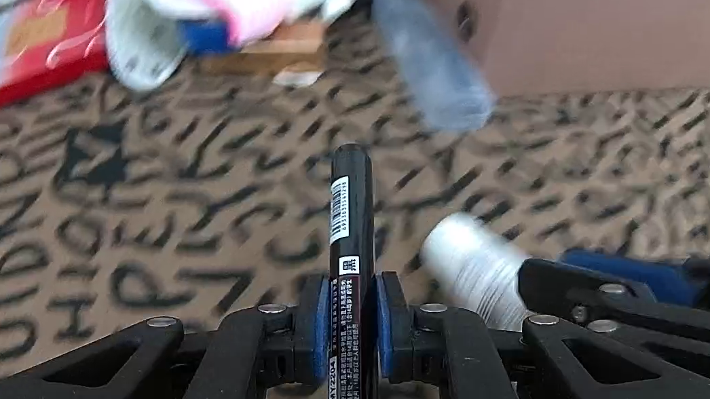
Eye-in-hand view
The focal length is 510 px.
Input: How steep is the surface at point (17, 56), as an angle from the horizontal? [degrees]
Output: 12°
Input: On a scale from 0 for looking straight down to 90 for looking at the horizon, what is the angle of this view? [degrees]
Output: 41°
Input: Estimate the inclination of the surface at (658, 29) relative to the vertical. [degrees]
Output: 5°
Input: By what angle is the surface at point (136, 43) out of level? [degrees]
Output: 52°
